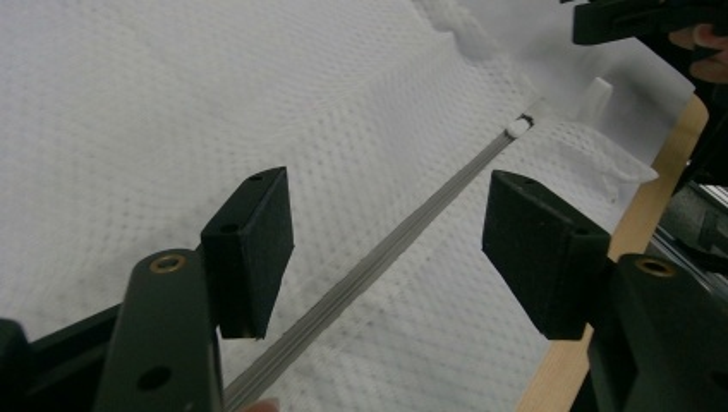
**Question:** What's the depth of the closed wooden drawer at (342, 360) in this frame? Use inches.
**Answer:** no closed wooden drawer visible

**Question:** Where in the image can you see the zipper?
**Answer:** (404, 246)

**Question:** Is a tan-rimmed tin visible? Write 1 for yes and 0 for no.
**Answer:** 0

